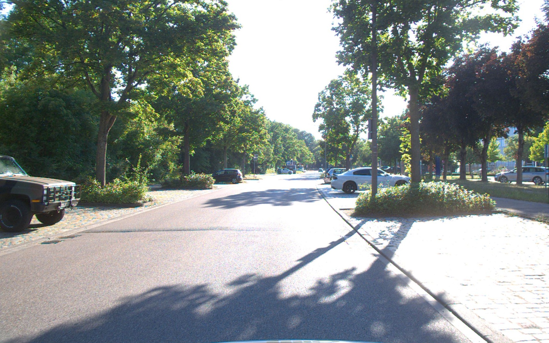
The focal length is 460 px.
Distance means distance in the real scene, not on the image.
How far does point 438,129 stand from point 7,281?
43614mm

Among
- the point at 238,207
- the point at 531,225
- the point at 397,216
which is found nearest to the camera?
the point at 531,225

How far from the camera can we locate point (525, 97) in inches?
1123

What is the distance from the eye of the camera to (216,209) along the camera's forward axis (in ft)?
59.4

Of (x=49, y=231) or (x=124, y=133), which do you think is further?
(x=124, y=133)

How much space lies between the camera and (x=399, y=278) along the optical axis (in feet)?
22.1

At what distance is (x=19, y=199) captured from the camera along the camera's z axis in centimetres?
1110

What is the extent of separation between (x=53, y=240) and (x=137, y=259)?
13.1ft

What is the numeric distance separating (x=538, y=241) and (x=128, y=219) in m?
11.8

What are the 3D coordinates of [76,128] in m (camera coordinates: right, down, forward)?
(-11.65, -2.18, 26.51)

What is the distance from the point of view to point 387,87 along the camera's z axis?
50.0 ft

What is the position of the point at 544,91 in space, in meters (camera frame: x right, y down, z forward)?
(13.63, -3.77, 23.67)

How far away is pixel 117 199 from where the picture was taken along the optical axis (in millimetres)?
19514

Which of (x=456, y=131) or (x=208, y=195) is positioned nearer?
(x=208, y=195)

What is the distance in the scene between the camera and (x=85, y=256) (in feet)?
28.0

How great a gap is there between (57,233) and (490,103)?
2982 centimetres

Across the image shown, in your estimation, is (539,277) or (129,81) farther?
(129,81)

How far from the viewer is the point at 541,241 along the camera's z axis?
926cm

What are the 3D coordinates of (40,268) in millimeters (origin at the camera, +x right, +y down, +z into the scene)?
(-3905, 1557, 7550)

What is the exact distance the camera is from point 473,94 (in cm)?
3311

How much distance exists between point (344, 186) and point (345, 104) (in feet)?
67.8

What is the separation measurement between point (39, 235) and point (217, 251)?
5.40 m

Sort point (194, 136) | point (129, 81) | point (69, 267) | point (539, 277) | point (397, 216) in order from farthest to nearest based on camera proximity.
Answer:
point (194, 136)
point (129, 81)
point (397, 216)
point (69, 267)
point (539, 277)
